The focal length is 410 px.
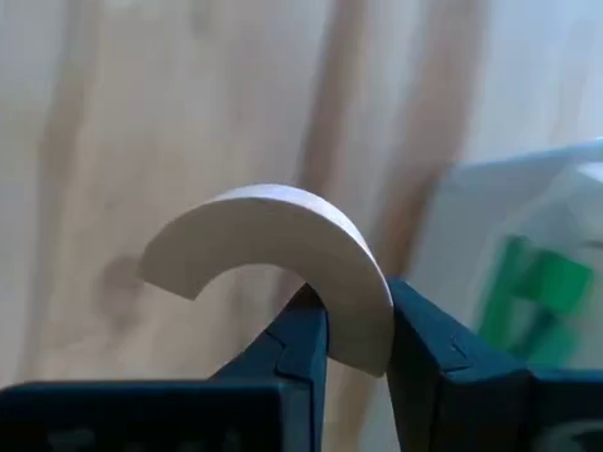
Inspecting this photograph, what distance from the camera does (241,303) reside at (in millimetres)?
184

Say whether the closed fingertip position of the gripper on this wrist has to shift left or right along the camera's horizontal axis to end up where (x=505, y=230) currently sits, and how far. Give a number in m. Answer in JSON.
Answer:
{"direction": "right", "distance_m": 0.103}

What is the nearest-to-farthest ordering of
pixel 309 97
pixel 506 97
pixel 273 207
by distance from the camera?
pixel 273 207, pixel 309 97, pixel 506 97

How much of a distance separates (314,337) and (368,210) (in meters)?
0.133

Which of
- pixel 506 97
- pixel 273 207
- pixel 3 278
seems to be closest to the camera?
pixel 273 207

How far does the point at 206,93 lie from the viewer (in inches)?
6.59

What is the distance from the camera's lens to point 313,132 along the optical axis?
185 millimetres

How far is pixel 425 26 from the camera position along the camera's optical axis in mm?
197

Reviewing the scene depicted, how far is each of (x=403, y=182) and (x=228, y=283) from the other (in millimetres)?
99

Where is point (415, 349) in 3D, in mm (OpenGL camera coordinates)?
(20, -22, -72)

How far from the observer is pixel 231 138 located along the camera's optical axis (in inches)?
6.82

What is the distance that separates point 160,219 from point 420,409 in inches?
5.14

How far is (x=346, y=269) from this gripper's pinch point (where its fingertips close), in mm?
25

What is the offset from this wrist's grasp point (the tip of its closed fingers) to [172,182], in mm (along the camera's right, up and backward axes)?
(-66, 36, -59)

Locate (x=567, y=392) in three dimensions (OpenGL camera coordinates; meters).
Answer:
(0.024, -0.015, -0.036)

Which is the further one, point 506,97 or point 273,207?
point 506,97

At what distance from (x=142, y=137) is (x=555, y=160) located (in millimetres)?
207

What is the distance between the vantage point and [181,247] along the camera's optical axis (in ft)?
0.284

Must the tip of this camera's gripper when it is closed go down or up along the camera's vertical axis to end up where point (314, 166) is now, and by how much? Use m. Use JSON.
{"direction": "up", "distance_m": 0.046}

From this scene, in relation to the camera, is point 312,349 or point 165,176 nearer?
point 312,349

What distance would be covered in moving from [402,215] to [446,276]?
0.150 ft

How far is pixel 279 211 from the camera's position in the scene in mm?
82

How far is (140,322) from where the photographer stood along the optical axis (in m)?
0.170

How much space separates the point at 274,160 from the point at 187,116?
1.58 inches

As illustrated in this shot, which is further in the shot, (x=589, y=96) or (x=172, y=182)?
(x=589, y=96)

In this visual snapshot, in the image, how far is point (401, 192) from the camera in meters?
0.205

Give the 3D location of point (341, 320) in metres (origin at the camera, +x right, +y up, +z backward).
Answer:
(0.009, -0.021, -0.089)
